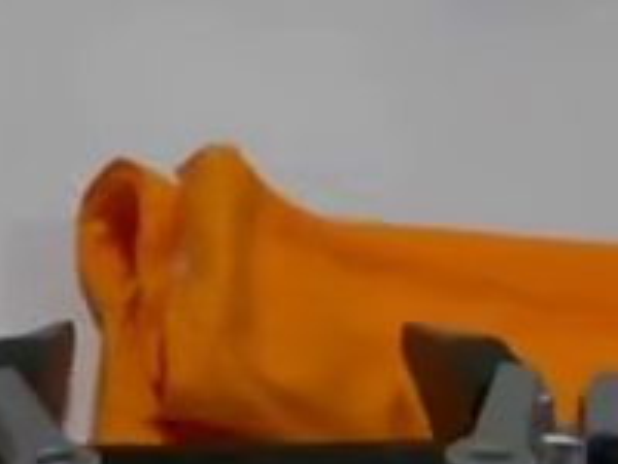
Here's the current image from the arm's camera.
From the camera's point of view, how much farther is point column 495, row 143 than point column 81, row 187? Report lengths in cm. Leave out the unit.
9.9

camera to point column 443, row 131 distance pls
Report lengths in cm. Leave out the unit.
38.4

Give me the range from the camera to point column 29, row 72. Report lengths in cm. Leave out the unit.
32.9

Which has the larger depth value, point column 412, row 298 or point column 610, row 72?
point column 610, row 72

Give the depth of point column 350, row 10 relative to the camera. Report lengths in cm. Leave out the unit.
44.7

